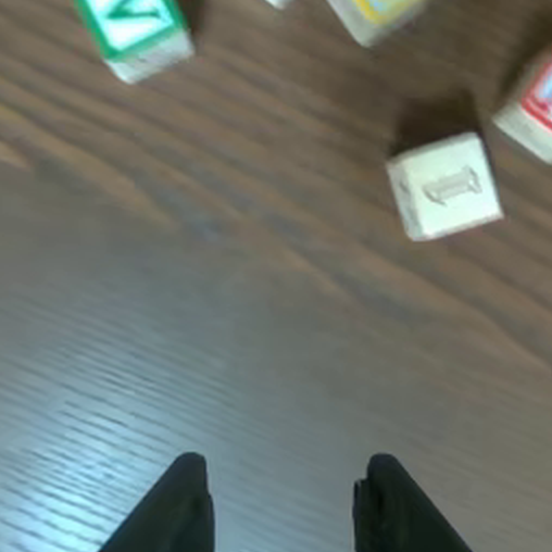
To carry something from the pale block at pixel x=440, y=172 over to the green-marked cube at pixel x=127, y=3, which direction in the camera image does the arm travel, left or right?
left
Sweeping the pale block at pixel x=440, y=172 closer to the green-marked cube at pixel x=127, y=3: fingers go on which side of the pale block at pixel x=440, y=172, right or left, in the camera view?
right
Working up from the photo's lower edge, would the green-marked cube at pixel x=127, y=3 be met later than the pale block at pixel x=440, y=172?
yes
